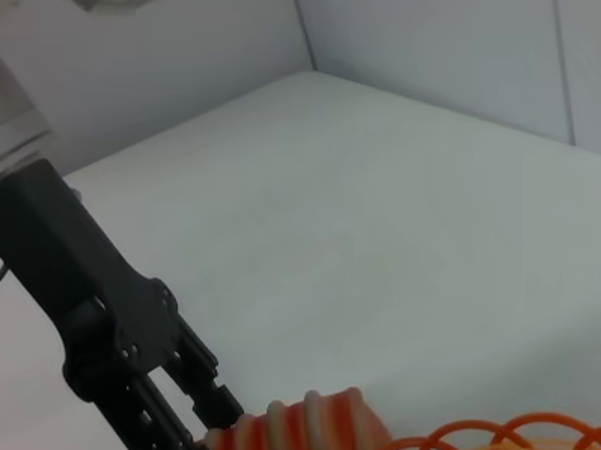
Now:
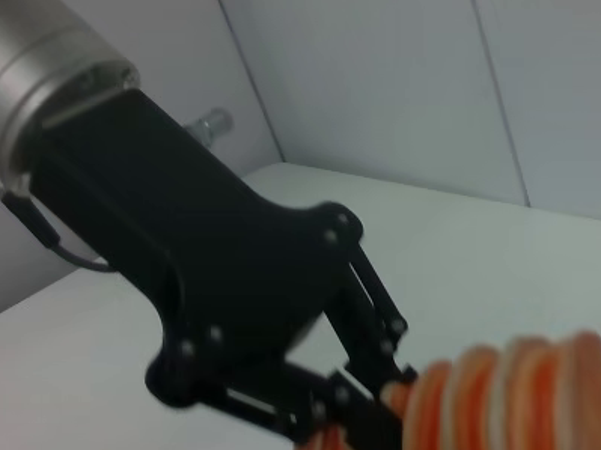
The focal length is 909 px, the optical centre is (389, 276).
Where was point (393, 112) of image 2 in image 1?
[438, 30]
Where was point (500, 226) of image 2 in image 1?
[541, 164]
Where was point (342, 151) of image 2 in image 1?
[379, 67]
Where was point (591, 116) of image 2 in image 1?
out of view
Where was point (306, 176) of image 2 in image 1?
[338, 91]
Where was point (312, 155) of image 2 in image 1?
[346, 69]
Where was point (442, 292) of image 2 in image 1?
[473, 229]
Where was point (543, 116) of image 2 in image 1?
out of view
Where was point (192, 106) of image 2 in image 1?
[224, 4]
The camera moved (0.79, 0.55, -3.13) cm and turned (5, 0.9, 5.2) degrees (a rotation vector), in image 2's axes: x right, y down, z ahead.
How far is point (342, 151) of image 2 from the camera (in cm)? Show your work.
In image 1: (379, 67)
Lens distortion: small
Corrected for the turn = (379, 67) rotated by (-5, -0.9, -5.2) degrees = (350, 151)
Shift in x = 350 - 342 = 8 px, too small to triangulate
Depth by eye ~ 88.4 cm
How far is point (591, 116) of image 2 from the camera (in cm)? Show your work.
In image 1: out of view, so can't triangulate
Depth by eye ~ 57.8 cm
